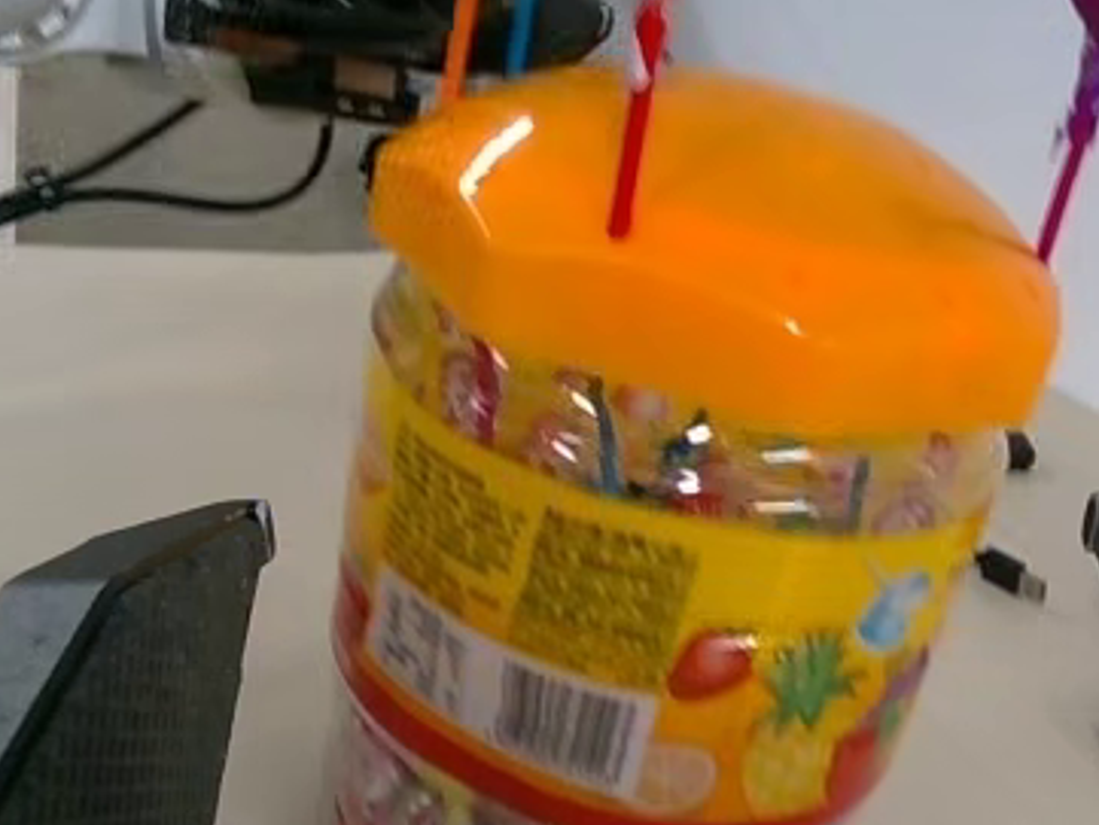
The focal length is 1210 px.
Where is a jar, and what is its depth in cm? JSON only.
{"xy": [680, 470], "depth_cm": 20.7}
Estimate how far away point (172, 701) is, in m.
0.080
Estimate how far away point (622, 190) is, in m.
0.194
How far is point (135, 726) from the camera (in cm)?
7.3
